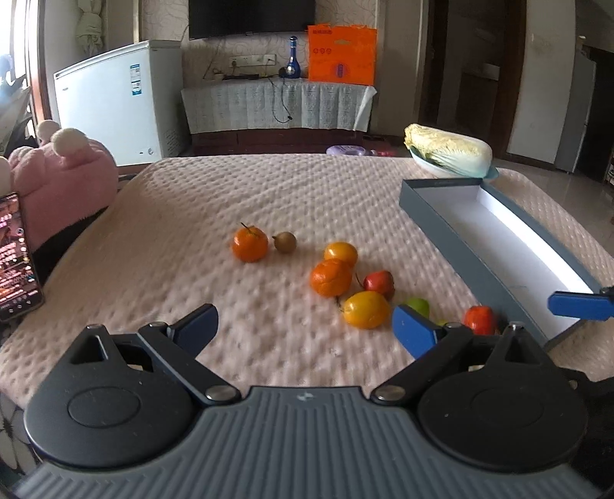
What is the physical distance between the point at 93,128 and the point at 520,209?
7.003ft

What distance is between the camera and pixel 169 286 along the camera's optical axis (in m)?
0.271

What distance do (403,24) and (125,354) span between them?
2361 mm

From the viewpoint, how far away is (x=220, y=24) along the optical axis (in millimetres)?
1538

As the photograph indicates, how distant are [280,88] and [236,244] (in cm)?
157.1

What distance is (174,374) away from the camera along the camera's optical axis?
6.5cm

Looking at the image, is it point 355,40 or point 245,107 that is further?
point 245,107

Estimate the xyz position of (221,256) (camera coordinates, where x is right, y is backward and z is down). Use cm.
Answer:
(-9.6, -31.5, 1.8)

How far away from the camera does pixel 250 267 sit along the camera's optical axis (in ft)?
0.989

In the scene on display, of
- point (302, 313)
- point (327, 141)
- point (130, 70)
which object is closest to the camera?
point (302, 313)

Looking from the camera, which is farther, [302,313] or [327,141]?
[327,141]

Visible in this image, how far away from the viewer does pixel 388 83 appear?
186.8cm

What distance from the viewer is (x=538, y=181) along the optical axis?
192.7 centimetres

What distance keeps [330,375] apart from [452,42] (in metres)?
3.790

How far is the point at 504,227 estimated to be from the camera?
0.380 meters

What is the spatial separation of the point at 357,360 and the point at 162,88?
6.106 feet

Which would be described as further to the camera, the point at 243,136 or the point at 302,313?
the point at 243,136

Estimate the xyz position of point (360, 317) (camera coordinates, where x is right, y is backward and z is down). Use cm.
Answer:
(4.5, -23.0, 6.4)

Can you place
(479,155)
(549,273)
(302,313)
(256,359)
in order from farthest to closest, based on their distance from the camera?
(479,155)
(549,273)
(302,313)
(256,359)

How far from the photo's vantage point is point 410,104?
1.967 m

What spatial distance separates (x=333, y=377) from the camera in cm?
20.2

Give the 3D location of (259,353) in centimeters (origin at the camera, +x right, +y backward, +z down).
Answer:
(-3.8, -21.8, 9.1)

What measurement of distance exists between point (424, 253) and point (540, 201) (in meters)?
0.411
